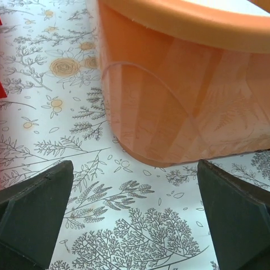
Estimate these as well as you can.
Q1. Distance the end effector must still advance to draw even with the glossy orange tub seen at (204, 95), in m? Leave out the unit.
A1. 0.03

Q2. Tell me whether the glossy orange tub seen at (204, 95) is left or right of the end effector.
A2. right

